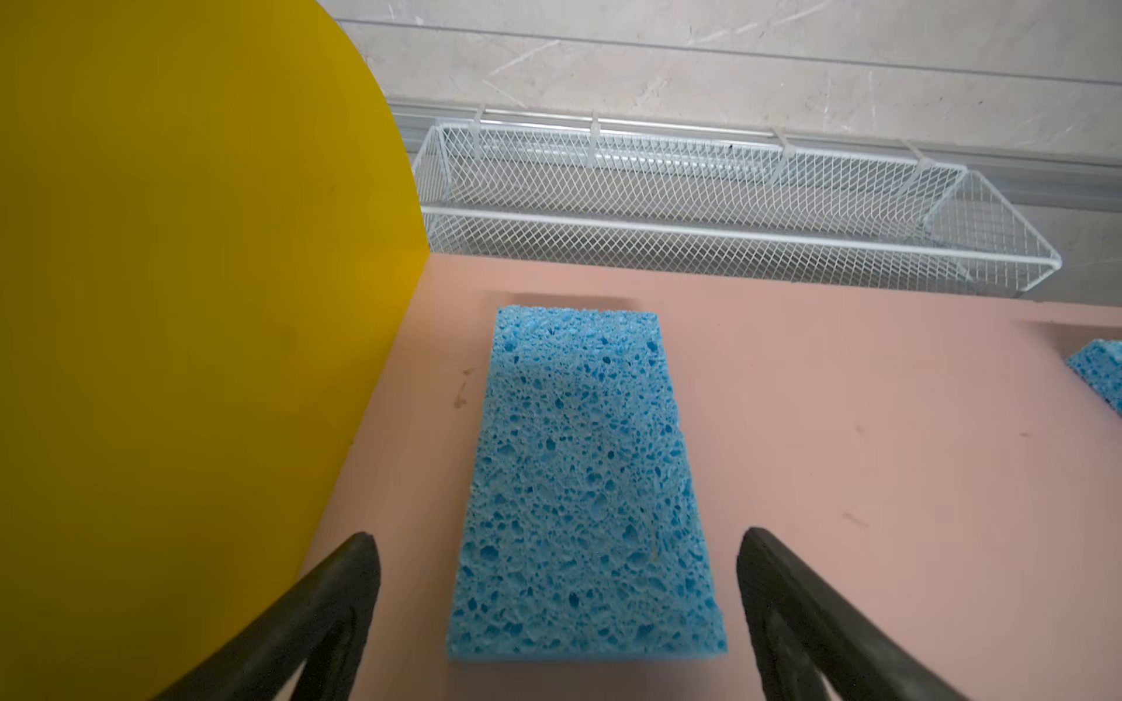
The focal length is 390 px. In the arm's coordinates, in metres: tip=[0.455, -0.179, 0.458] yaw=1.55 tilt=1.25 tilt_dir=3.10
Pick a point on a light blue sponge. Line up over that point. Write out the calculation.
Light blue sponge: at (582, 578)
Where the gripper would land: (552, 587)
Offset right in the image ≈ 0.008 m
Offset up in the image ≈ 0.002 m
Image right, in the arm's axes = (cos(yaw), sin(yaw)) = (cos(1.55), sin(1.55)) = (0.021, 1.000)
Image up, in the arm's axes = (-sin(yaw), cos(yaw)) = (-1.000, 0.021)
Move = offset right × image right + offset up × image up = 0.008 × (0.021, 1.000) + 0.002 × (-1.000, 0.021) = (-0.002, 0.008) m
Goal = tip + move = (0.455, -0.179) + (-0.002, 0.008) = (0.453, -0.171) m
Distance to move = √((-0.002)² + 0.008²) = 0.008 m
Lined up already (within 0.02 m)? 0.008 < 0.02, so yes
